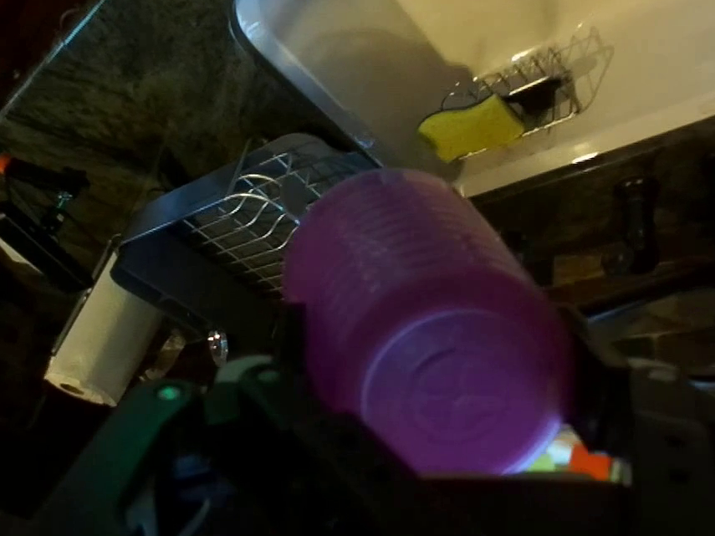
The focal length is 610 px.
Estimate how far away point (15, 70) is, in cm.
89.3
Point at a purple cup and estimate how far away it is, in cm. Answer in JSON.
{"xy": [438, 347], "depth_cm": 13.5}
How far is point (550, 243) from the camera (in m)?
0.851
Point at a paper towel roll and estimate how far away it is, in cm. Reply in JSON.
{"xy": [111, 330], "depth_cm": 110.4}
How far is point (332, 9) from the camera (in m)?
0.798
